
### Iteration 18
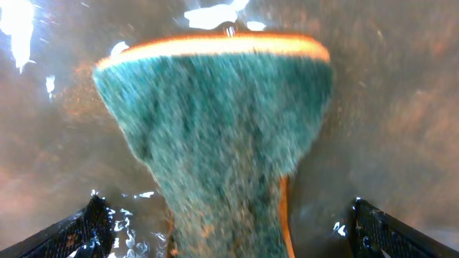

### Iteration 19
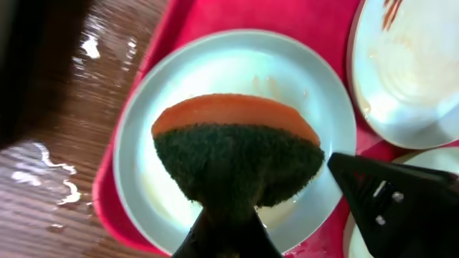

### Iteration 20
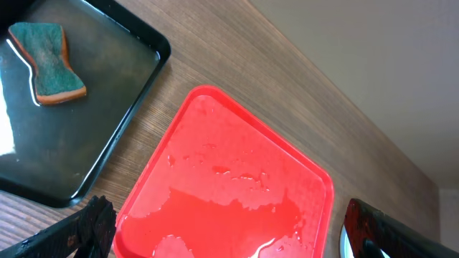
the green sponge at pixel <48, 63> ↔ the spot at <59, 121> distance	70 mm.
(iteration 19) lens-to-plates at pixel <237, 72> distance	179 mm.
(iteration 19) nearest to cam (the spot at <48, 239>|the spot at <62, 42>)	The spot at <62, 42>.
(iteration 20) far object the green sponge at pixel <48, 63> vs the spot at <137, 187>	The spot at <137, 187>.
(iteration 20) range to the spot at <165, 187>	352 mm.
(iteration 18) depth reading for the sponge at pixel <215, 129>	70 mm.
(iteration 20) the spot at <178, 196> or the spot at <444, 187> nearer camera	The spot at <178, 196>.
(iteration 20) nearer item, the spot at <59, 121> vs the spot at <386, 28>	The spot at <59, 121>.
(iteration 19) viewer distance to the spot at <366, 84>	201 mm.
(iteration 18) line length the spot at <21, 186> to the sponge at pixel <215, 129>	82 mm.
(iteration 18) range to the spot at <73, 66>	75 mm.
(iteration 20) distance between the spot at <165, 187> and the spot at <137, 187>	40 mm.
